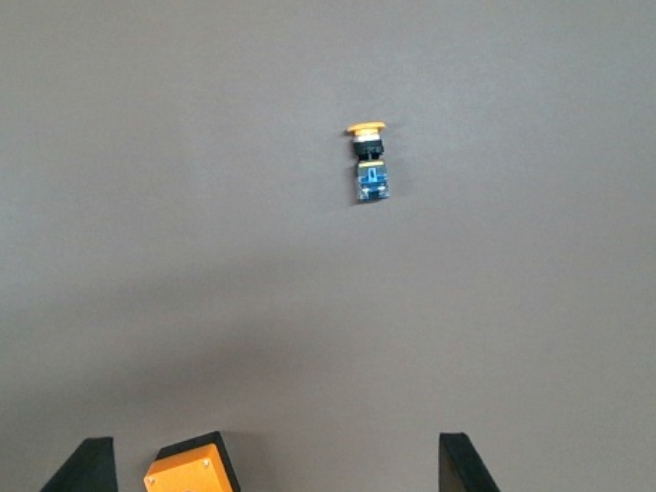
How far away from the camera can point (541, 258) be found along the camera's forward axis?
59.4cm

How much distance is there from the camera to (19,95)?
559 mm

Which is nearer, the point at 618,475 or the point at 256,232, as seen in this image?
the point at 256,232

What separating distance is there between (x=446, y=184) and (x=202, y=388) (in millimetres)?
343

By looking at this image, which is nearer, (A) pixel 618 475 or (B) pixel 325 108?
(B) pixel 325 108

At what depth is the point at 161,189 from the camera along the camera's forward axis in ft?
1.88

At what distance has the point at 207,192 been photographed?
22.68 inches

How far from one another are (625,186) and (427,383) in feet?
0.97

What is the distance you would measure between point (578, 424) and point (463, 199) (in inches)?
11.18

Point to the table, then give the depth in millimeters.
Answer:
[275,458], 610 millimeters

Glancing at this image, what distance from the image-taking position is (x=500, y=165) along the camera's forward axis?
22.93 inches

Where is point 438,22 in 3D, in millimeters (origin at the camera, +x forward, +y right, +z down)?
(564, 113, -230)

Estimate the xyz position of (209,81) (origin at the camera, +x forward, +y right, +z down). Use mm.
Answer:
(564, -122, -170)

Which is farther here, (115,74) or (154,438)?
(154,438)

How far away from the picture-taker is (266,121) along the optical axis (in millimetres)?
570

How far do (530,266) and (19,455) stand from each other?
1.964 feet

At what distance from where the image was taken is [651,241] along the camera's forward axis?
0.60 meters

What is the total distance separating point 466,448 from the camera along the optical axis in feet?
0.46
